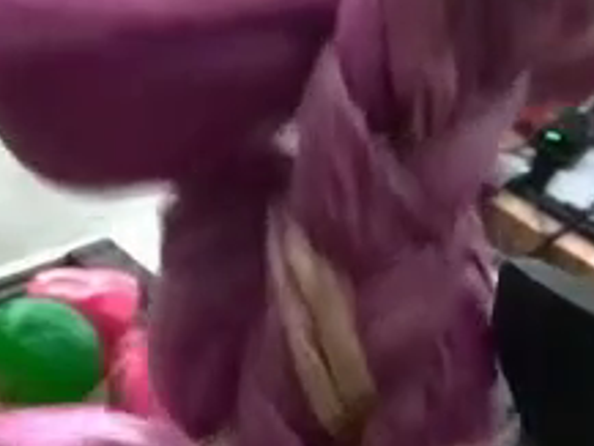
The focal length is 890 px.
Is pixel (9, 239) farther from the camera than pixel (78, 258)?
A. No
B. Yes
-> B
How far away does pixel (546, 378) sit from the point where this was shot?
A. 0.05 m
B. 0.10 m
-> B
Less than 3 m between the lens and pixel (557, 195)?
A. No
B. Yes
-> B
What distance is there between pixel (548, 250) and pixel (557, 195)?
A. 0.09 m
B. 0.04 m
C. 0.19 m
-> C
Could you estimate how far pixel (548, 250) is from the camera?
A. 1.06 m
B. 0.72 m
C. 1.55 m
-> C
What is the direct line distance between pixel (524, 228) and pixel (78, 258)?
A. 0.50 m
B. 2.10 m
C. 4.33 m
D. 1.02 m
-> D
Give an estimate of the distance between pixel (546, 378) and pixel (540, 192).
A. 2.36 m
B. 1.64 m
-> B
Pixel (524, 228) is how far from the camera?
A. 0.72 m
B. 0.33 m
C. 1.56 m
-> C
